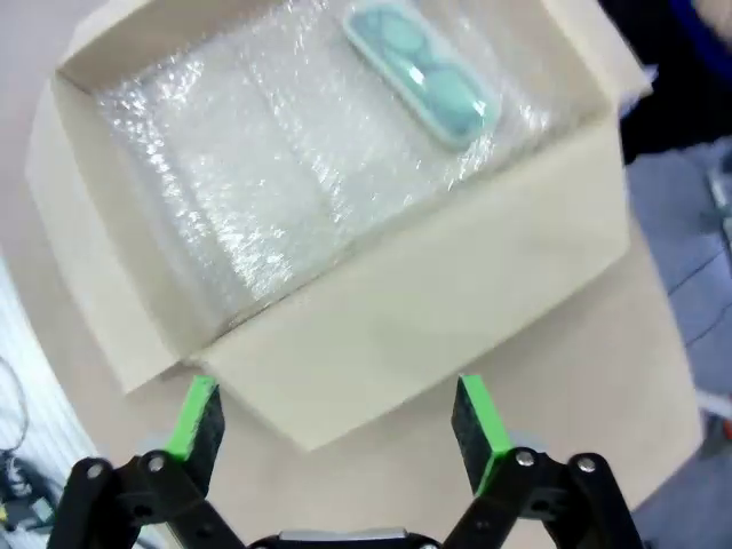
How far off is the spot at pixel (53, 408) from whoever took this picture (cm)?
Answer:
around 46.6 cm
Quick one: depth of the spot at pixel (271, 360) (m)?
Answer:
around 0.259 m
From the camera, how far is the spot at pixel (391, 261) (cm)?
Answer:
around 25.2 cm
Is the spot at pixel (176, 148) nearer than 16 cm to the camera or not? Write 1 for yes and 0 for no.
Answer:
0
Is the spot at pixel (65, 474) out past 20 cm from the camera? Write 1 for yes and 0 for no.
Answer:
1
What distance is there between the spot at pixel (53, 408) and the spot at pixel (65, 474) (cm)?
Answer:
around 11.4 cm
